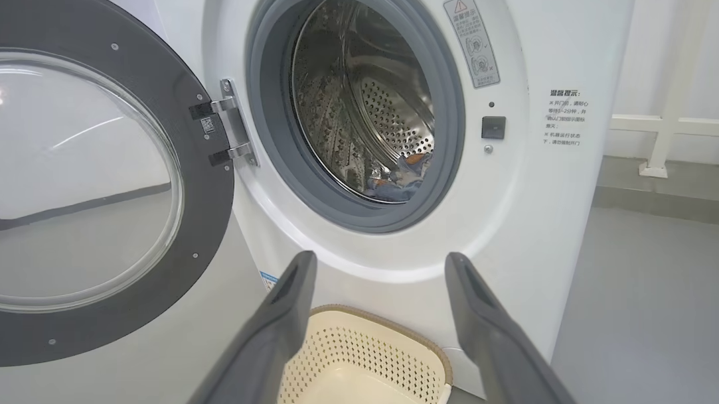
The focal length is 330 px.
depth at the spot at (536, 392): 5.8 centimeters
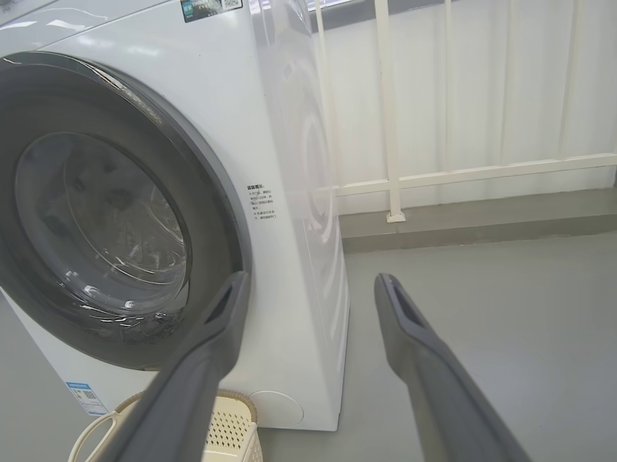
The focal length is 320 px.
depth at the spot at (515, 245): 114.1 centimeters
